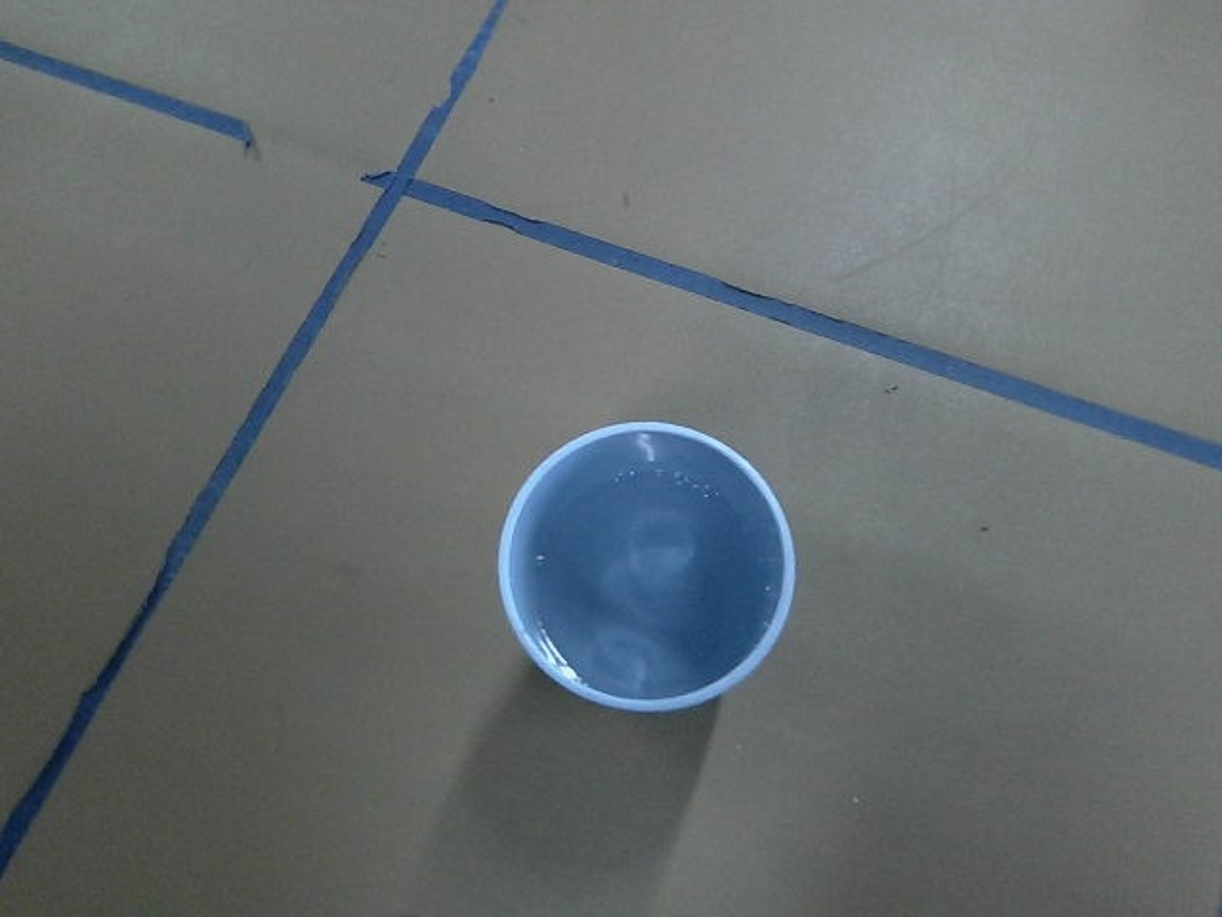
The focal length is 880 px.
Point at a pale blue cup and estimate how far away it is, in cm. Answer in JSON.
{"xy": [648, 566], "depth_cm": 31.5}
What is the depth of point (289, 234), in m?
0.404
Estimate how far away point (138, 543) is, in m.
0.359
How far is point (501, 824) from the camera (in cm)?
31.3
